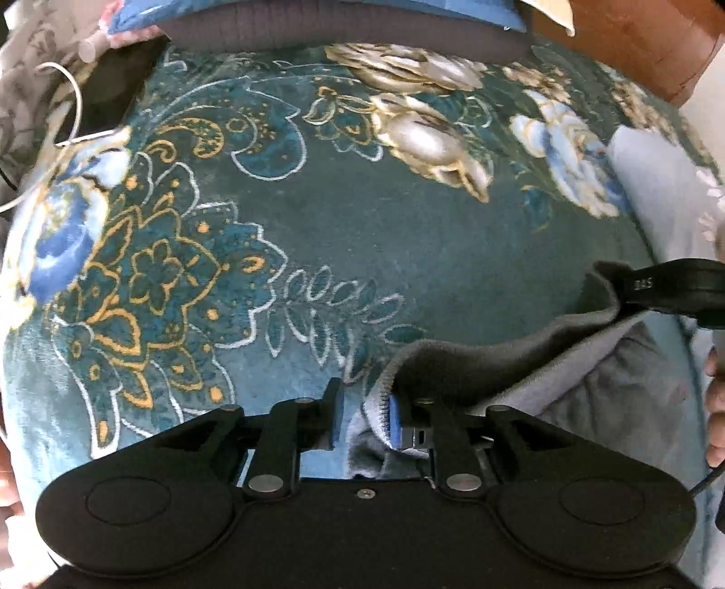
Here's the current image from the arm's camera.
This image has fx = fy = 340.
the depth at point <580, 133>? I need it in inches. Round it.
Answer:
13 inches
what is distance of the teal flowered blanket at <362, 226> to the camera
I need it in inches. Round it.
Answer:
8 inches
